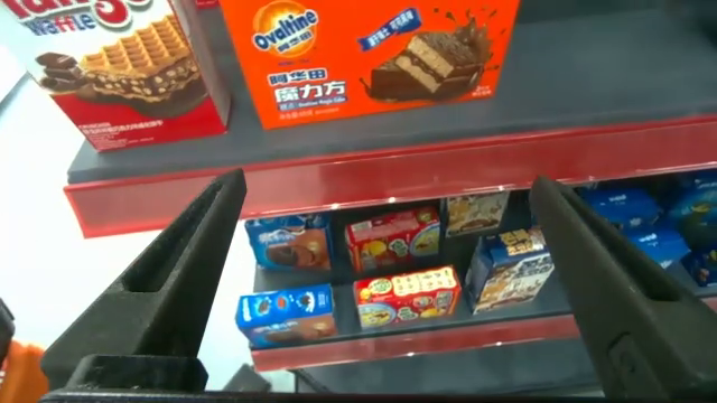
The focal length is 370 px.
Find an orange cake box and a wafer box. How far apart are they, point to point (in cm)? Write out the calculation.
Orange cake box: at (370, 56), depth ≈ 23.6 cm
Wafer box: at (123, 67), depth ≈ 22.5 cm
Offset across the image ≈ 15.3 cm
Depth offset = 23.6 - 22.5 = 1.1 cm
Straight-line distance = √(offset across the image² + depth offset²) = √(15.3² + 1.1²) = 15.3 cm
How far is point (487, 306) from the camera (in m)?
0.565
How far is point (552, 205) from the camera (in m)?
0.113
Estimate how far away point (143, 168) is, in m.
0.258
